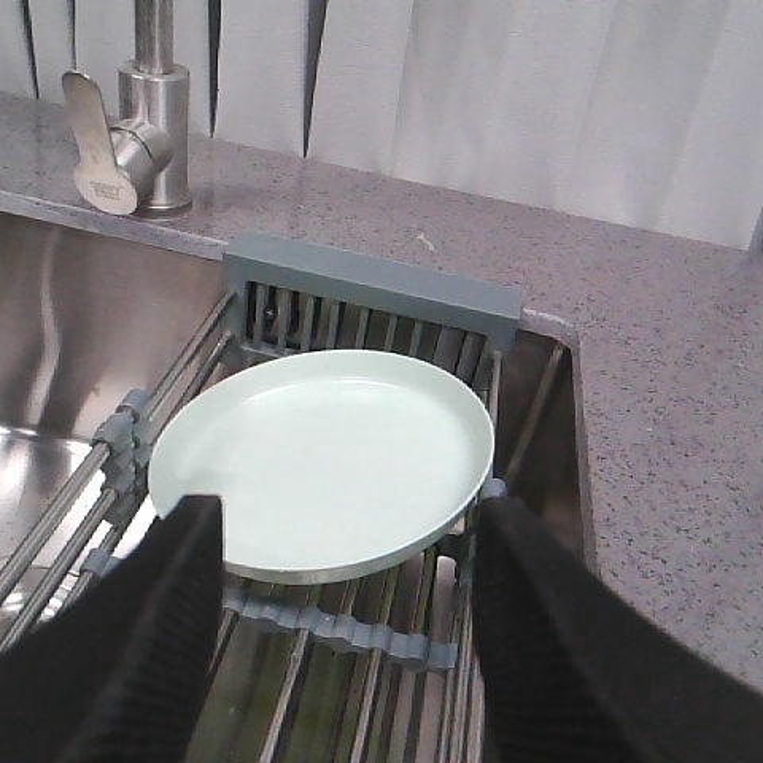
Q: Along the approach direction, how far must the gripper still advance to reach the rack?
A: 15.0 in
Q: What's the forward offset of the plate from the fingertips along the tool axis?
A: 11.3 in
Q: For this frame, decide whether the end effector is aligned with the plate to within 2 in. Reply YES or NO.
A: NO
